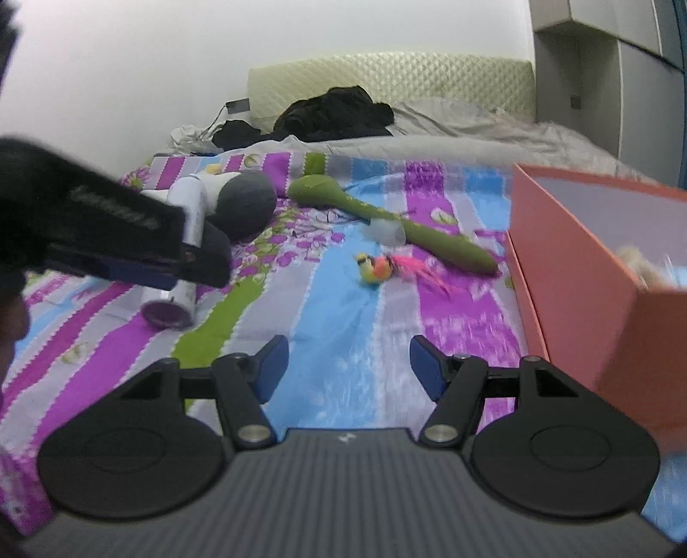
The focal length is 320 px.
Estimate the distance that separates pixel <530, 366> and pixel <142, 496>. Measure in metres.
0.106 m
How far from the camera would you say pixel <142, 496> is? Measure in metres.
Pixel <142, 496> sits about 0.036 m away.
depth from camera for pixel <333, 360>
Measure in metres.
It's roughly 0.237 m from the lens.
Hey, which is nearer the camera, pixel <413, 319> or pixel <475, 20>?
Pixel <413, 319>, I think.
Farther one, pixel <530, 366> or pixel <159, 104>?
Pixel <159, 104>, by depth.
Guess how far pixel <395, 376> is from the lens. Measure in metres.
The camera is 0.217 m from pixel <395, 376>.
